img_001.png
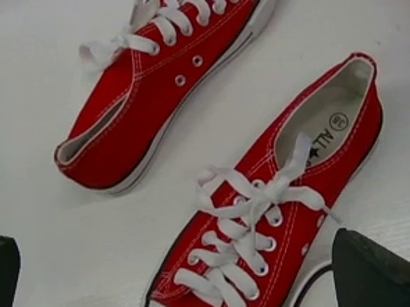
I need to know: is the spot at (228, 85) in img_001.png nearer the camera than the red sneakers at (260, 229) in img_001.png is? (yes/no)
no
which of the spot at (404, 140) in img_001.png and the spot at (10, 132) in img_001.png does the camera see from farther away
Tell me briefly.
The spot at (10, 132) in img_001.png is farther.
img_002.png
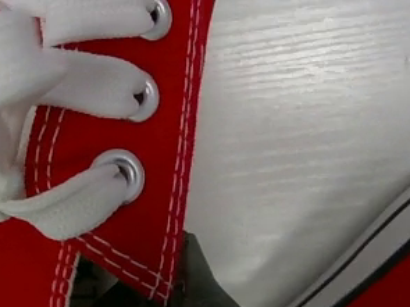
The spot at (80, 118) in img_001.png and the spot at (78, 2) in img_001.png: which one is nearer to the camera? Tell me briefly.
Closer: the spot at (80, 118) in img_001.png
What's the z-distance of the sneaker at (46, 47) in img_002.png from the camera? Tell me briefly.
I'd say 101 mm.
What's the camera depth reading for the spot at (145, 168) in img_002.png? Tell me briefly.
108 mm.
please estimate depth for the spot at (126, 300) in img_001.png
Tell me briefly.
It's roughly 397 mm from the lens.
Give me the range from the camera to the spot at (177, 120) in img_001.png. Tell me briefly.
432 mm or so.
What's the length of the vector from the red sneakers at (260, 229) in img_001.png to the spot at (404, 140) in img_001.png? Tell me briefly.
134 mm or so.
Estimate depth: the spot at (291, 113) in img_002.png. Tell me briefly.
About 166 mm.
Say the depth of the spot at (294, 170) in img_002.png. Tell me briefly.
169 mm.
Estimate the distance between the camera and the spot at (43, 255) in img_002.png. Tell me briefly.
118 mm, roughly.
